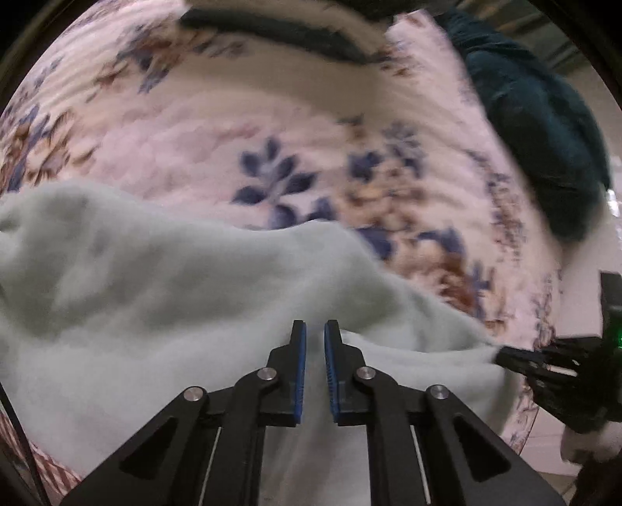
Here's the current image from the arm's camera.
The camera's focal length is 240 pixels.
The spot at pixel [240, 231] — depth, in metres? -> 0.143 metres
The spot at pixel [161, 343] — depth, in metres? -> 0.122 metres
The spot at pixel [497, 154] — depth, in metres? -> 0.344 metres
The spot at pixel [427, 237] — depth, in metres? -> 0.232 metres
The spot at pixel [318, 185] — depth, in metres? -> 0.193 metres
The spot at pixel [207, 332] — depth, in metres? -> 0.131 metres
